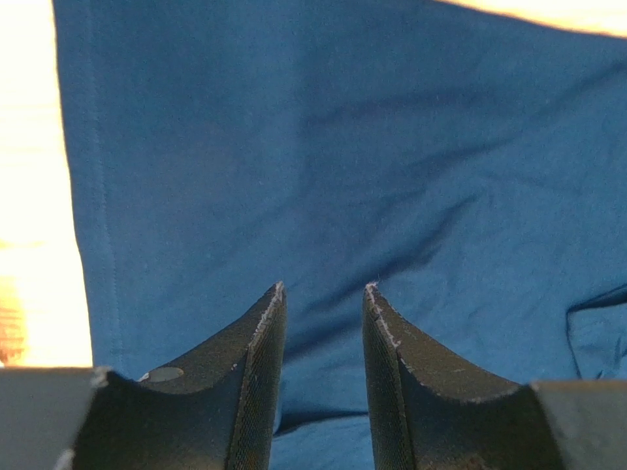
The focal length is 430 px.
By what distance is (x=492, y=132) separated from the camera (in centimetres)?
25.5

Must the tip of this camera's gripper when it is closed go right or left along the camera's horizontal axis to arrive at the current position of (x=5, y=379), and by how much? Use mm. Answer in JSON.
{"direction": "left", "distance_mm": 27}

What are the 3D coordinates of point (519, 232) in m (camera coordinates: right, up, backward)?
(0.138, 0.002, -0.279)

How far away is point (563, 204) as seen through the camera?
273mm

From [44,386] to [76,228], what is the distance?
27.1cm

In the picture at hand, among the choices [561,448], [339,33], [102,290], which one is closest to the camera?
[561,448]

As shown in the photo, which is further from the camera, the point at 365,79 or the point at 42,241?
the point at 42,241

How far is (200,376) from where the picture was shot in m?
0.072

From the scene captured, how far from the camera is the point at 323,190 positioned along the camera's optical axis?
0.265 meters

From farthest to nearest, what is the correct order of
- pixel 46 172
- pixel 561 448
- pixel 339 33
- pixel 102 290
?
pixel 102 290 > pixel 46 172 > pixel 339 33 > pixel 561 448

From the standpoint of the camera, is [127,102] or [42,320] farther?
[42,320]

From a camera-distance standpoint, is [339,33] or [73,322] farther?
[73,322]

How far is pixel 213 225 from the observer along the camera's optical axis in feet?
0.891

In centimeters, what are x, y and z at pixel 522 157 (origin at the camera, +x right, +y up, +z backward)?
(13.1, 4.8, -26.1)

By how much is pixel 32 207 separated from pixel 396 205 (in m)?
0.226

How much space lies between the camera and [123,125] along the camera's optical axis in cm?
24.8

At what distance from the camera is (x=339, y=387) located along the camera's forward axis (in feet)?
1.051

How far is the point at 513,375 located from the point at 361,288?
14.4 cm

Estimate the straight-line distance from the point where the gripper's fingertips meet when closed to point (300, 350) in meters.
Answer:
0.171

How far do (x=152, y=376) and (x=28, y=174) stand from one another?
0.242m

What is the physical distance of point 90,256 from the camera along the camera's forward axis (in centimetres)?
27.7

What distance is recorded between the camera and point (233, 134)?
0.252 metres

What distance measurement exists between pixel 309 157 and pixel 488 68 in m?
0.116

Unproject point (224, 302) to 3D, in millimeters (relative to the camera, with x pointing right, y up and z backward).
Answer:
(-61, -46, -292)

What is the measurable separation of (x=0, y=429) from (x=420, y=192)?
25.7 centimetres

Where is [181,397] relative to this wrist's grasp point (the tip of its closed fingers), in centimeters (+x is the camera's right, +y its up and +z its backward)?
(-1.6, 0.5, 10.9)

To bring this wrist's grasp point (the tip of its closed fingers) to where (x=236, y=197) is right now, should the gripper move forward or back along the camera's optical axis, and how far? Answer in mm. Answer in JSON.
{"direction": "forward", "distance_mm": 117}
